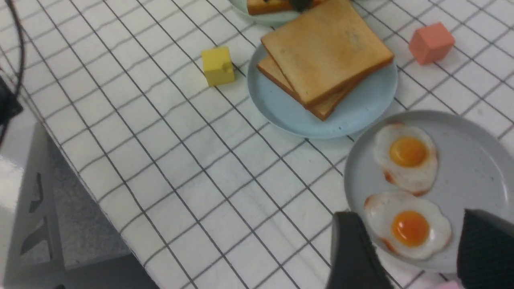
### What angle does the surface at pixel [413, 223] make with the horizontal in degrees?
3

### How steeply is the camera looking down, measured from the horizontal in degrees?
63

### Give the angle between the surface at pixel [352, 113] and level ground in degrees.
3

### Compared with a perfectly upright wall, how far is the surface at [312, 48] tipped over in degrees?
80

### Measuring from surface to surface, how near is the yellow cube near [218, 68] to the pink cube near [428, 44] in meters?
0.230

